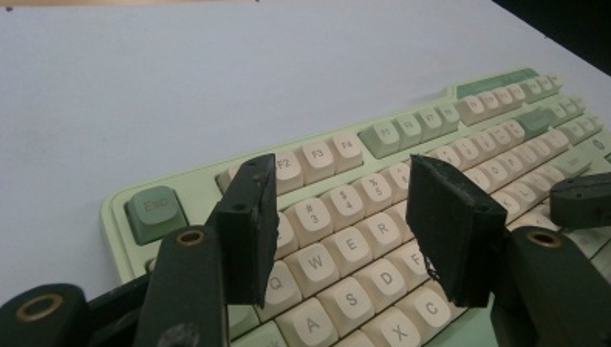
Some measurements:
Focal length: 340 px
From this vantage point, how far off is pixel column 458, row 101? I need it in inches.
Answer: 9.1
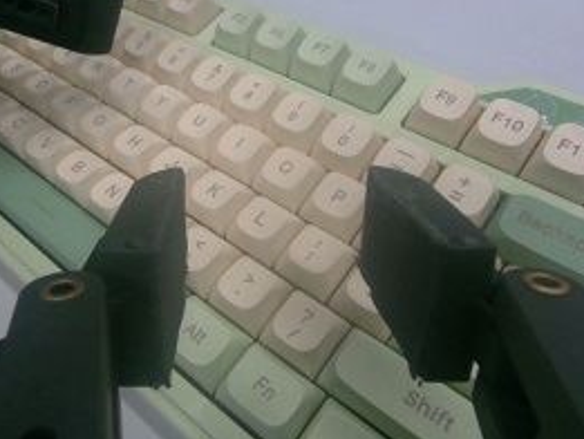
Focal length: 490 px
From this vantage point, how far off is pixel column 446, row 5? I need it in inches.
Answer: 9.6
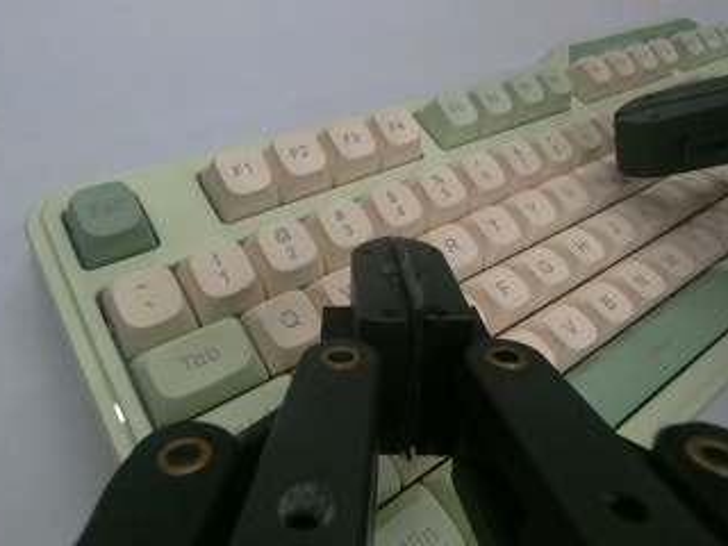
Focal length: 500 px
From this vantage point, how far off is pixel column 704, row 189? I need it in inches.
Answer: 7.8
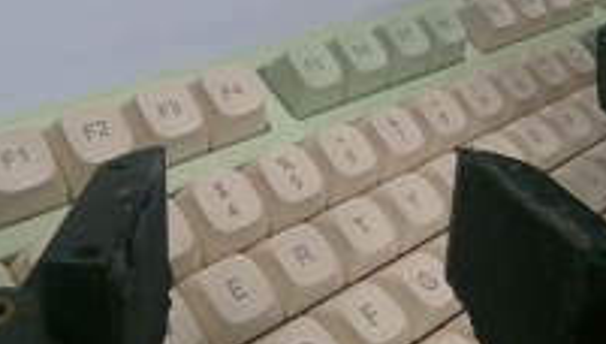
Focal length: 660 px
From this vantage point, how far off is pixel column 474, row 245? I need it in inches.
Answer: 3.8
